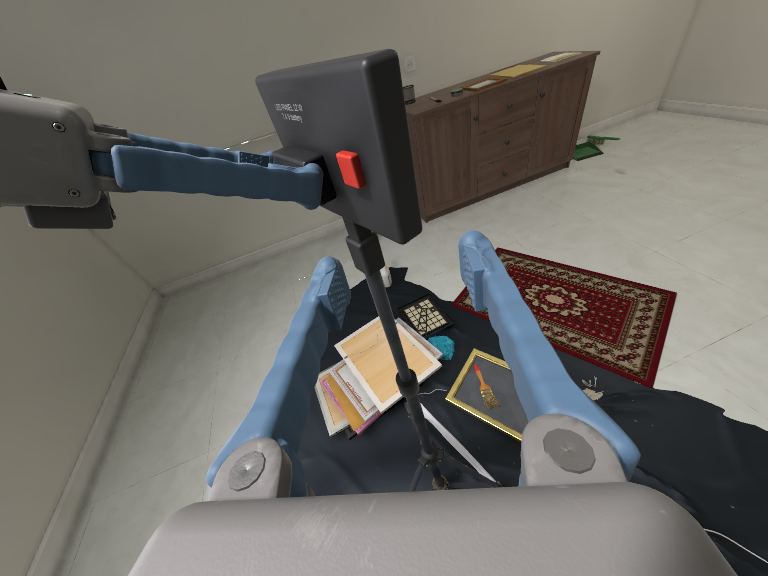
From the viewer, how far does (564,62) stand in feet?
6.218

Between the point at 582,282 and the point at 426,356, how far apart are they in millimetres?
986

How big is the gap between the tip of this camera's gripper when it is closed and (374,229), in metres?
0.078

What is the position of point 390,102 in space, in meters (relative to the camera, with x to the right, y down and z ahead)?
(0.004, -0.107, 0.163)

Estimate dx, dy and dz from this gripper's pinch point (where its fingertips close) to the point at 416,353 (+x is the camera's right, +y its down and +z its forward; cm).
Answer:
(14.3, 32.2, 116.6)

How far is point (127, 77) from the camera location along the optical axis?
1566 mm

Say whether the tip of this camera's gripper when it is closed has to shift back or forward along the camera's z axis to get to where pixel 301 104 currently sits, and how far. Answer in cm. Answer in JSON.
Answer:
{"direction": "forward", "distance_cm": 3.7}

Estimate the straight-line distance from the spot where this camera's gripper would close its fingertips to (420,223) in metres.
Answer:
0.065

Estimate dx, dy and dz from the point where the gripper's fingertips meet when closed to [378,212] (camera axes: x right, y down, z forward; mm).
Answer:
(-15, -47, 44)

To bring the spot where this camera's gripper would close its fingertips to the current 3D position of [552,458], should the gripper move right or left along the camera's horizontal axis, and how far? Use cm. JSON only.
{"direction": "right", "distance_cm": 2.5}

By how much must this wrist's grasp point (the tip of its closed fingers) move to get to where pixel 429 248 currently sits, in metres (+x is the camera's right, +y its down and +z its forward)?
(0.322, -0.277, 1.897)

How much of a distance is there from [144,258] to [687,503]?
10.356 ft

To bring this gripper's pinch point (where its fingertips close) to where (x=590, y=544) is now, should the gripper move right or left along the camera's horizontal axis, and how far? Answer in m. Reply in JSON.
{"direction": "right", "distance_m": 0.019}

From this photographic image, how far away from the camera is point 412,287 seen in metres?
1.812

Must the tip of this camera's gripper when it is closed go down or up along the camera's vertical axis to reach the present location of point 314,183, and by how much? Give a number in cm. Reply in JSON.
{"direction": "up", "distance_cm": 7.0}

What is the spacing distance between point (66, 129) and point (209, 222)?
237.0 centimetres

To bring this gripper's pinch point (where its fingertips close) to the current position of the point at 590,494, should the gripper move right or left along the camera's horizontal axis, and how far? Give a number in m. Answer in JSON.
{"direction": "right", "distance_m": 0.023}

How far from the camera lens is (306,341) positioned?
4.74 inches

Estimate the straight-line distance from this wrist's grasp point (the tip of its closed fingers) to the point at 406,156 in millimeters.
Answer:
76

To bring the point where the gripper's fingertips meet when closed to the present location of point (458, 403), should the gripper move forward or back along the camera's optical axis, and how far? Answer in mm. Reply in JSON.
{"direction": "forward", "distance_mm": 1038}
